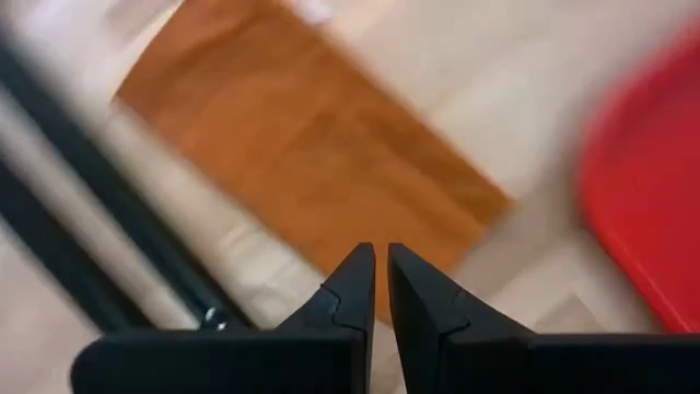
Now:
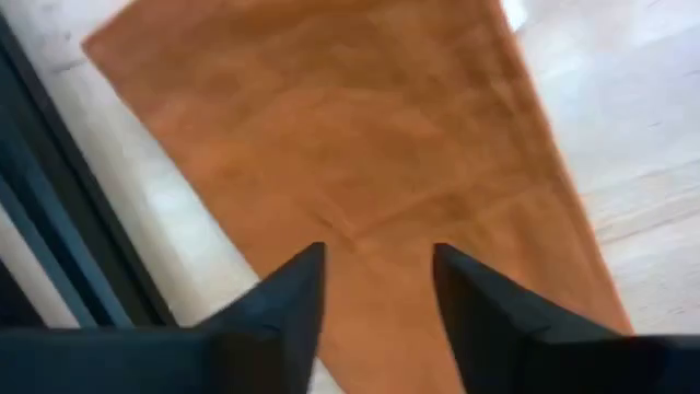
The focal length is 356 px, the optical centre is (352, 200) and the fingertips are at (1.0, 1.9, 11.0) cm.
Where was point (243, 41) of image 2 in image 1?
[187, 71]
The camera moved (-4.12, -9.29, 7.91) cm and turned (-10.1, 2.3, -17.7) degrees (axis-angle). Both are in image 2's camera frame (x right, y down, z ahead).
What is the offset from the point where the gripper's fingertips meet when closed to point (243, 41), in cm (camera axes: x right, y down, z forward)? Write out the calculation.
Same point in image 1: (187, 71)
Lens distortion: small
With the camera's turn undone = (187, 71) rotated by (10.1, -2.3, 17.7) degrees = (215, -62)
Shift in y = -62 - 41 = -103 px
Pixels from centre = -62 - 200 = -262 px
Depth = (focal length × move down - pixels from centre × move ahead) / shift = (356 × (-9.29) - (-262) × 7.91) / (-103) = (-3307.24 - (-2072.42)) / (-103) = -1234.82 / (-103) = 12.0 cm
Right of the camera = (x - centre x) × depth / focal length = (243 - 352) × 12.0 / 356 = -3.7 cm
Down from the camera = (y - centre y) × depth / focal length = (41 - 200) × 12.0 / 356 = -5.4 cm
Offset = (right, down, depth) - fingertips = (-3.7, -5.4, 12.0) - (1.0, 1.9, 11.0) = (-4.7, -7.3, 1.0) cm
Between the fingers? no
